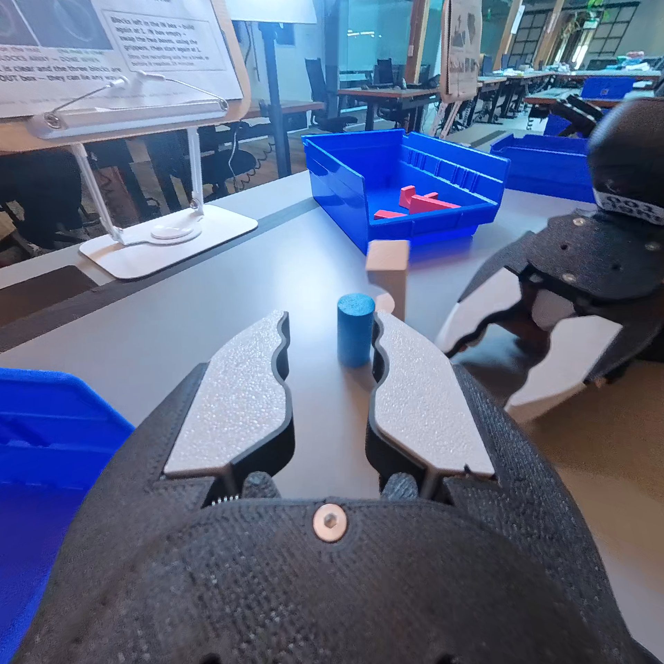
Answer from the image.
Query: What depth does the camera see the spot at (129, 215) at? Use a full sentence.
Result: The spot at (129, 215) appears at a camera distance of 1.678 m.
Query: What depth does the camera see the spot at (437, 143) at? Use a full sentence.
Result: The spot at (437, 143) appears at a camera distance of 0.473 m.
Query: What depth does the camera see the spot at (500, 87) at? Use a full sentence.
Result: The spot at (500, 87) appears at a camera distance of 4.887 m.
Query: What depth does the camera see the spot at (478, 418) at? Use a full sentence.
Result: The spot at (478, 418) appears at a camera distance of 0.074 m.
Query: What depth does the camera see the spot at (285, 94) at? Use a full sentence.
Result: The spot at (285, 94) appears at a camera distance of 4.862 m.
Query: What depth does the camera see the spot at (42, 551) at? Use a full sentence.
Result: The spot at (42, 551) appears at a camera distance of 0.153 m.
